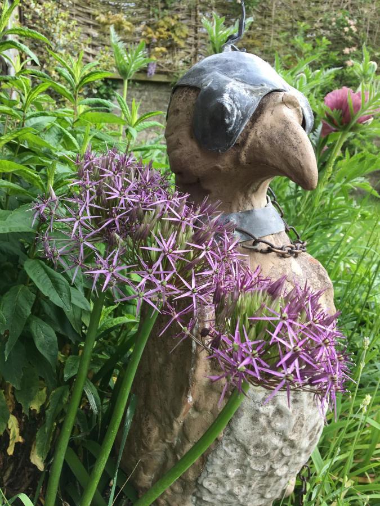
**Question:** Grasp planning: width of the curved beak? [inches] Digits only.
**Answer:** 2.2

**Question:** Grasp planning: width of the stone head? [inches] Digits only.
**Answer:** 5.7

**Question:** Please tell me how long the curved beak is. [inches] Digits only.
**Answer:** 3.8

